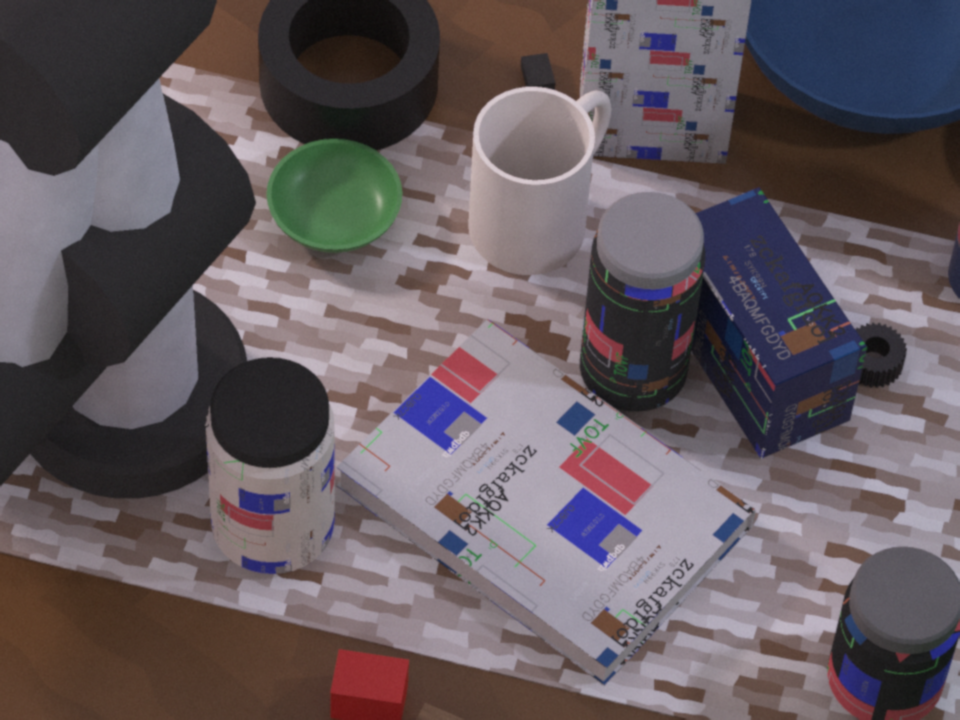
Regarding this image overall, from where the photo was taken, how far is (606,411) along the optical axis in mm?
2129

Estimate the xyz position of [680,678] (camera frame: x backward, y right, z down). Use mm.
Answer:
(-2057, 115, 183)

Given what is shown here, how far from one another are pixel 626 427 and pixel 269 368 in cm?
23.9

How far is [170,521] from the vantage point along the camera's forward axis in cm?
210.3

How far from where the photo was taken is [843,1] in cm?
233.0

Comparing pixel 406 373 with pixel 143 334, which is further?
pixel 406 373

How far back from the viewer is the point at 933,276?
7.276 feet

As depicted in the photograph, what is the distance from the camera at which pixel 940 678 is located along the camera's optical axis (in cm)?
201.1

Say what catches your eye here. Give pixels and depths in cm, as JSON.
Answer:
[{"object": "book", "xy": [545, 500], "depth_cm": 209.4}, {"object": "jar", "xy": [271, 465], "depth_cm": 198.3}]

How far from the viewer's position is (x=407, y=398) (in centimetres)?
212.9

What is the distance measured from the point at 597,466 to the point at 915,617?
23.4cm

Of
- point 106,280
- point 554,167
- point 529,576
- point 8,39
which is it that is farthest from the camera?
point 554,167

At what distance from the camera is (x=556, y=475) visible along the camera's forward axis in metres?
2.104

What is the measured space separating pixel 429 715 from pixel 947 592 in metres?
0.299

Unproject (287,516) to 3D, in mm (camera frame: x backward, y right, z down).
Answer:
(-2027, -109, 89)

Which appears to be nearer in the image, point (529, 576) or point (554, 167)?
point (529, 576)

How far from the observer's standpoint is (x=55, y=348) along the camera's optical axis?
1982 millimetres

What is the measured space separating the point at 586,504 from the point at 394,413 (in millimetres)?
128
